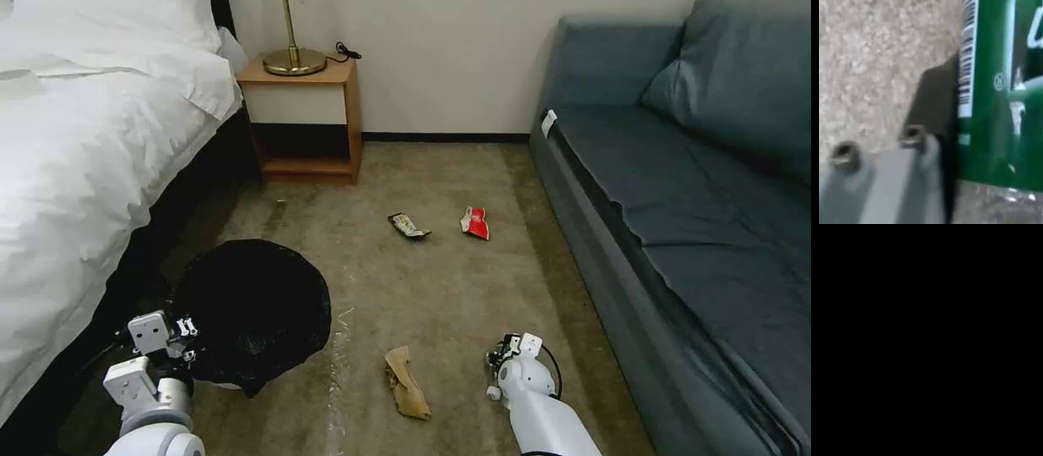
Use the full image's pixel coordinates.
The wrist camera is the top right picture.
Of the spot at (949, 102) and the spot at (900, 24), the one nearer the lens is the spot at (949, 102).
Of the spot at (852, 73) and the spot at (1037, 179), the one nearer the lens is the spot at (1037, 179).
Of the spot at (995, 128) and the spot at (822, 48), the one nearer the lens is the spot at (995, 128).
The direct distance between the spot at (852, 73) and the spot at (949, 102) works out to 8 cm.
The camera sees the spot at (977, 11) at a depth of 10 cm.
